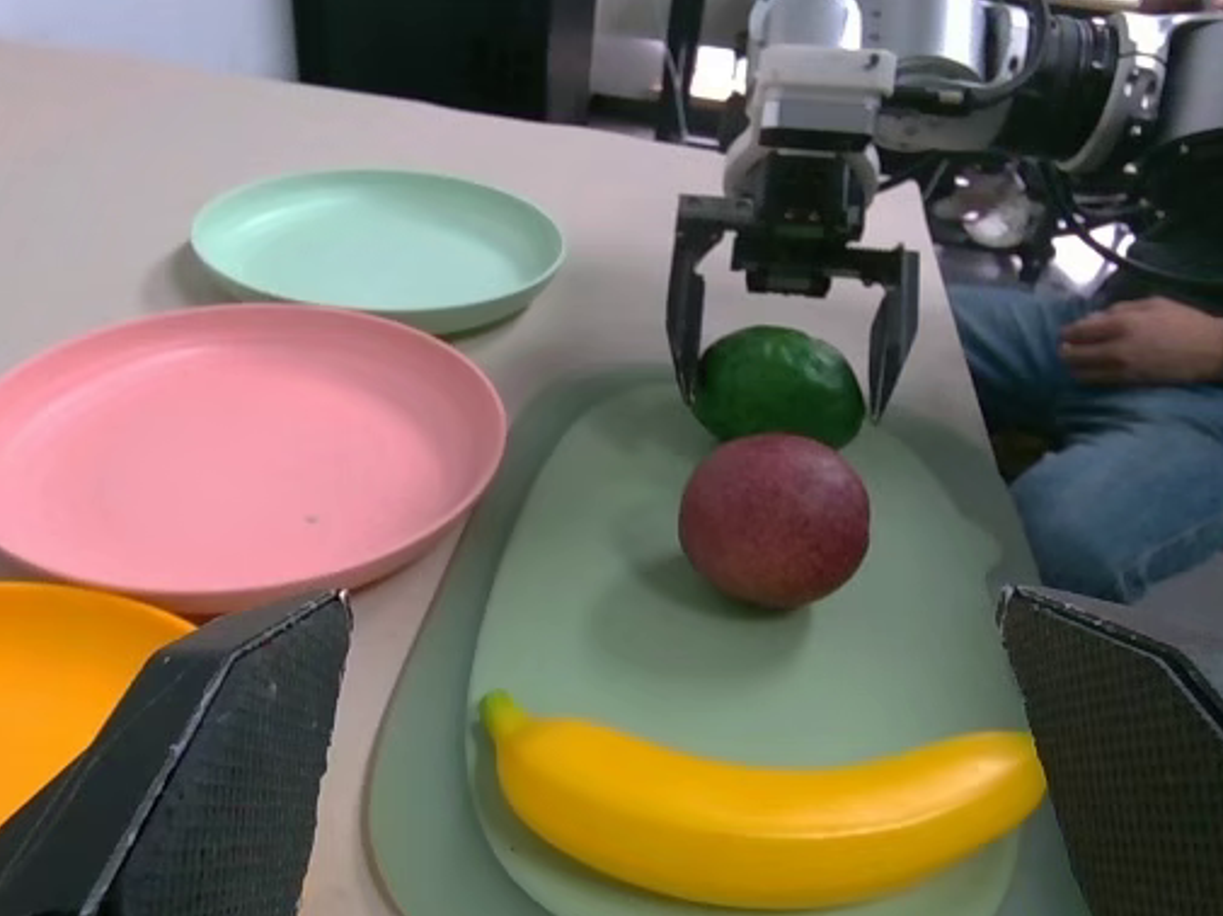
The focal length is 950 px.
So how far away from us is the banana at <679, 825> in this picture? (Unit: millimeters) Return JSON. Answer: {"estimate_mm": 231}
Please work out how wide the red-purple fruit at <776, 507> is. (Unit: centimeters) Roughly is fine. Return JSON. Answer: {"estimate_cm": 6}
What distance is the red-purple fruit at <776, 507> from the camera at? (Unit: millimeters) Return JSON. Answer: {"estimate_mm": 306}
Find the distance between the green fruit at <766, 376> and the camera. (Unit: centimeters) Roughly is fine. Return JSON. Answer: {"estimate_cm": 39}
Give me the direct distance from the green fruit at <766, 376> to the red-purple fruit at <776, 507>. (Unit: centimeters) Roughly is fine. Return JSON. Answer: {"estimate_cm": 10}
